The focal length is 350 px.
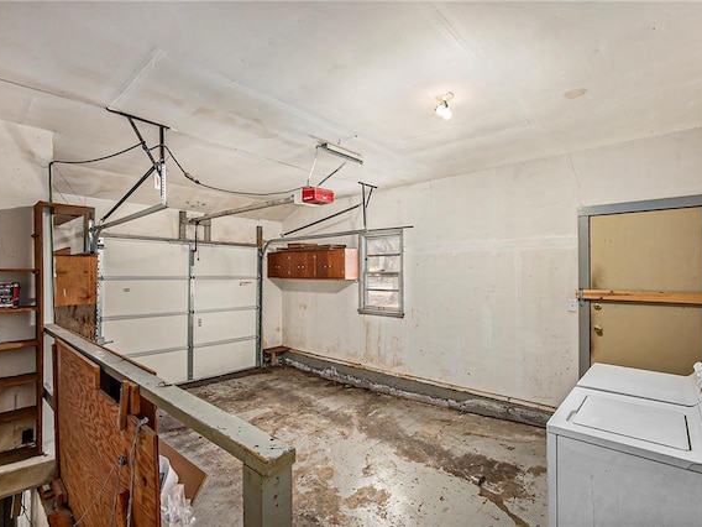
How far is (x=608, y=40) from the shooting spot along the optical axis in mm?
1812

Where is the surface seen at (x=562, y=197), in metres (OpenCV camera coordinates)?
(2.19, -0.68, 3.62)

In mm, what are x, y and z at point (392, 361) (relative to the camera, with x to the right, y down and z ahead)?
(594, 1402, 5053)

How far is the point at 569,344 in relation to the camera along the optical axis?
11.7ft

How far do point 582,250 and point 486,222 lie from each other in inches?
41.2

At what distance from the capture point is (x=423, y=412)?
4298 mm

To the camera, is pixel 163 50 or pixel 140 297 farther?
pixel 140 297

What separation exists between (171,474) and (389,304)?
3.60 meters

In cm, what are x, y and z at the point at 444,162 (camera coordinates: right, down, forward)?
(104, -112, 393)

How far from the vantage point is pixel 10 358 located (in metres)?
2.87

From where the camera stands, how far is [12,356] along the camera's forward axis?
288cm

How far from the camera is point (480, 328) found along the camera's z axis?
13.8 ft

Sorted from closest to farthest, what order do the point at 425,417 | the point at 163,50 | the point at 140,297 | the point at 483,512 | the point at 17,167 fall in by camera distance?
the point at 163,50, the point at 483,512, the point at 17,167, the point at 425,417, the point at 140,297

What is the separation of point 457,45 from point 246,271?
5.39 m

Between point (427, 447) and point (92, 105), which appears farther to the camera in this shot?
point (427, 447)

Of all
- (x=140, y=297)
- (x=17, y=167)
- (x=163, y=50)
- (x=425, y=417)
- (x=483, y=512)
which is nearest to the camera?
(x=163, y=50)

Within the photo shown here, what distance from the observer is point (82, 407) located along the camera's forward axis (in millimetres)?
1978

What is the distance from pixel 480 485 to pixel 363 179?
3.54m

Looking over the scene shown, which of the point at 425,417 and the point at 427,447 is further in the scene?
the point at 425,417

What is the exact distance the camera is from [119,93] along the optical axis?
239cm

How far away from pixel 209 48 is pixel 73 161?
9.56 feet

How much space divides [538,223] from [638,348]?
1.47 metres

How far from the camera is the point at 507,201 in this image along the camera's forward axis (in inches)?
158
